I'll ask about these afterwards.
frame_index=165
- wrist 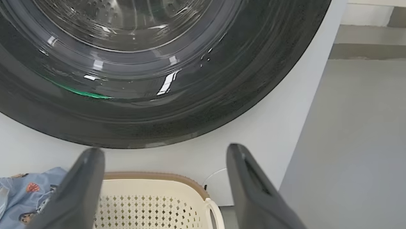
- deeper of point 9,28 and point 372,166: point 372,166
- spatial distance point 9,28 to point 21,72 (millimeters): 54
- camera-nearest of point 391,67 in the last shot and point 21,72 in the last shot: point 21,72 in the last shot
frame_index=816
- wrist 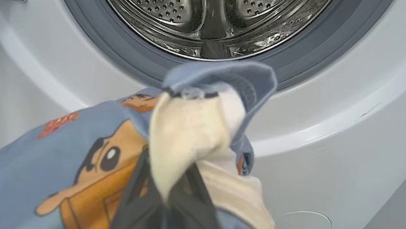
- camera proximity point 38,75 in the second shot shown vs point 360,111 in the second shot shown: point 38,75 in the second shot shown
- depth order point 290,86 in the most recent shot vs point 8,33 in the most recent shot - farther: point 290,86 in the most recent shot
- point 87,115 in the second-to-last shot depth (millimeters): 411
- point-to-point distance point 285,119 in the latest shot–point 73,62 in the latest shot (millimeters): 250
